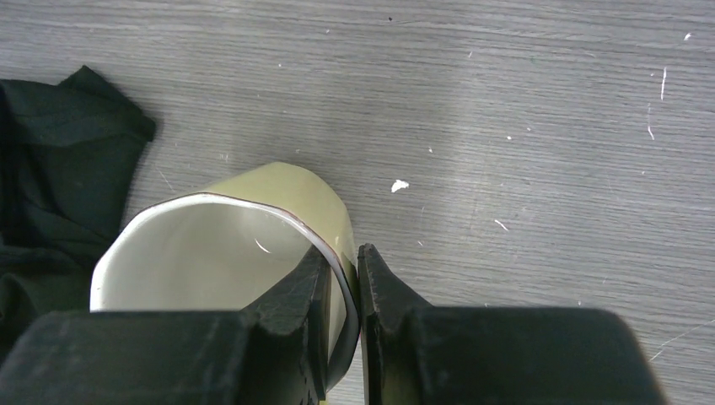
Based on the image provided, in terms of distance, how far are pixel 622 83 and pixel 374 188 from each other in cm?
14.8

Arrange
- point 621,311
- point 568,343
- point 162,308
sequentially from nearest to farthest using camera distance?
point 568,343 → point 162,308 → point 621,311

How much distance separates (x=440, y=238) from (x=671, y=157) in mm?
136

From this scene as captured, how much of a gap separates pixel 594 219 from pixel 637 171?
35mm

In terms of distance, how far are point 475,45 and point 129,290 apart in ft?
0.655

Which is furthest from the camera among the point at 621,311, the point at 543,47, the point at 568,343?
the point at 621,311

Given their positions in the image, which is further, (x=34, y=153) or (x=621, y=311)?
(x=621, y=311)

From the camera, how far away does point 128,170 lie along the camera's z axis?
21.1cm

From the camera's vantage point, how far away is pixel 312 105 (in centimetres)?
21.0

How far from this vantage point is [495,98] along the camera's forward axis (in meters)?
0.203

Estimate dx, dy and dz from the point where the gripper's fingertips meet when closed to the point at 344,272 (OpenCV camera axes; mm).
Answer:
(0, 2, -37)

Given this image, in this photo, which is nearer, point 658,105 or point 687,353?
point 658,105

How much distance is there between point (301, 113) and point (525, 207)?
0.465 ft

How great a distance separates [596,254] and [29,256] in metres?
0.319

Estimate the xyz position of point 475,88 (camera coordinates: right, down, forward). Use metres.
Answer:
(0.068, -0.066, 0.203)

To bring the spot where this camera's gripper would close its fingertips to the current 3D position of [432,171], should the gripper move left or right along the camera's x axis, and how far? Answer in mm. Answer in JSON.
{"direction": "right", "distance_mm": 49}

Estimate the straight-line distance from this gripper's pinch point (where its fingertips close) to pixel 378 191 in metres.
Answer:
0.075

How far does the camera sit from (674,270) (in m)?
0.214

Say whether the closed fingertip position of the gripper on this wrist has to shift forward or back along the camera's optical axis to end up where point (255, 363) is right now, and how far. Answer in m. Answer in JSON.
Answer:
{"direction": "back", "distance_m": 0.107}

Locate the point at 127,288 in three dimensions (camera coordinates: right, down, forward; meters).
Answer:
(-0.075, 0.027, 0.121)

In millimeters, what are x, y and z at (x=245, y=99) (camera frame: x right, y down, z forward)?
(-63, -63, 212)

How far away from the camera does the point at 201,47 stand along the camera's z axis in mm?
208

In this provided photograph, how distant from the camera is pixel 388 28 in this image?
20.0 centimetres

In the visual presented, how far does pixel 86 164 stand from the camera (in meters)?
0.198

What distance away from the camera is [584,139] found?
20.4cm

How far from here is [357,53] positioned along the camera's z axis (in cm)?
20.3

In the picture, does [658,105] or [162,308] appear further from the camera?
[658,105]
